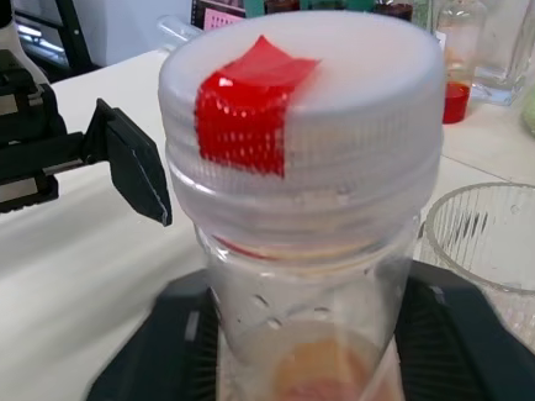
Q1. For a 0.08m opening, is the cap at (360, 132) narrow enough? True or false?
A1. true

